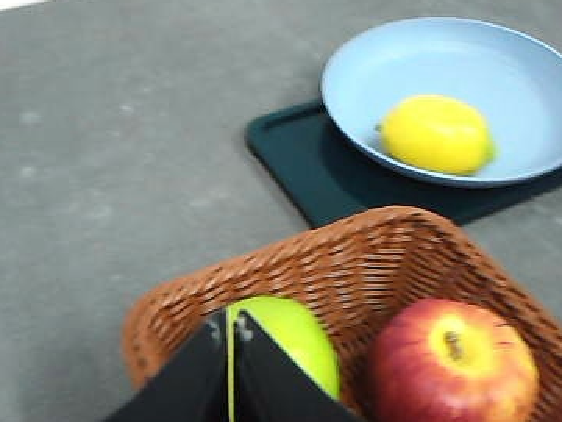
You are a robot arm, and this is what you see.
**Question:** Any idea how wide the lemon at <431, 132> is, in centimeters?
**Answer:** The lemon at <431, 132>: about 7.3 centimeters.

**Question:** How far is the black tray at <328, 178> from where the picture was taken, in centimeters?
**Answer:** Estimated at 52.8 centimeters.

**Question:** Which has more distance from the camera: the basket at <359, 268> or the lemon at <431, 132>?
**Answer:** The lemon is the more distant one.

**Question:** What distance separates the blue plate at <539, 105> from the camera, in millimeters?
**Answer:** Maybe 573 millimeters.

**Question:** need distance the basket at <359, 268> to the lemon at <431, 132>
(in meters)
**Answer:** Straight line: 0.127 meters.

